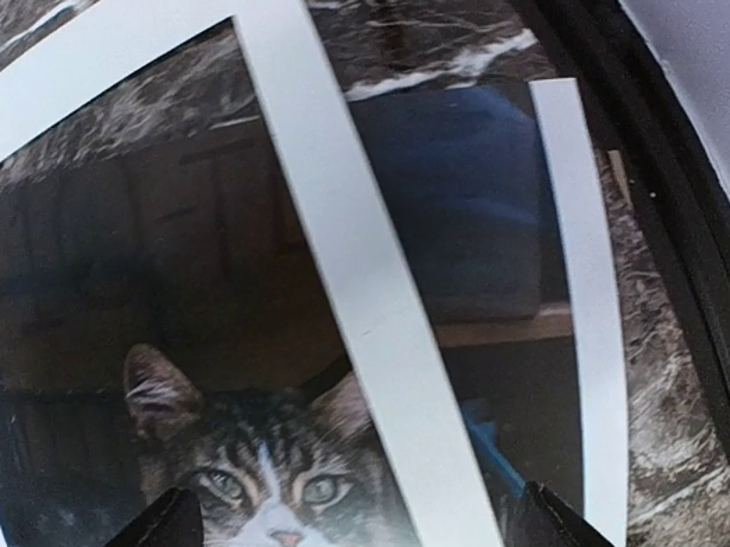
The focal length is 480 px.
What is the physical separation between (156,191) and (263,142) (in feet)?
0.139

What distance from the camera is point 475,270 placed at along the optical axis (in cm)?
14.7

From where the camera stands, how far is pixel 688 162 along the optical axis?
140 mm

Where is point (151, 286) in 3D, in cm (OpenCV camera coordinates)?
(-7.5, 0.4, 15.7)

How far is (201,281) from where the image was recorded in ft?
0.508

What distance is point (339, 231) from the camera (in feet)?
0.494

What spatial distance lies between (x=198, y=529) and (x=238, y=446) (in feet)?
0.181

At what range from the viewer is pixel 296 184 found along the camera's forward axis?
15.2 centimetres

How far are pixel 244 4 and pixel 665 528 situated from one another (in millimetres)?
253

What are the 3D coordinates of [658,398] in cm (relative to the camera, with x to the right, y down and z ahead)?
(10.1, 4.3, 13.9)

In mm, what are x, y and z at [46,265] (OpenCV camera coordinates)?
(-129, -4, 164)

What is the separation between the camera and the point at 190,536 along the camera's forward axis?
0.090m

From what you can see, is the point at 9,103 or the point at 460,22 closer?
the point at 460,22

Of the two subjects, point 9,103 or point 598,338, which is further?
point 9,103

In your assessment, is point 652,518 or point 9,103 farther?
point 9,103

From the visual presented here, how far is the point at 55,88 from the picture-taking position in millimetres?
168

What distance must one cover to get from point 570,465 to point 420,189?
105mm

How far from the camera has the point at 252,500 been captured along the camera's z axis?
0.498ft

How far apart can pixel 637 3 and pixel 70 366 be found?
0.852 feet

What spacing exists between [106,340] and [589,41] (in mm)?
208

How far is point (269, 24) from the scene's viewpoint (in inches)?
6.07
